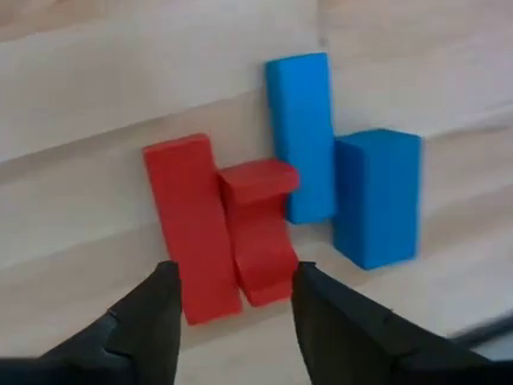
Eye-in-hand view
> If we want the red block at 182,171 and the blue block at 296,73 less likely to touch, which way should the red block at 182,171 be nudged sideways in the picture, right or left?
left
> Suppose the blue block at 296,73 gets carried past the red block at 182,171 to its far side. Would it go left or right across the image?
left
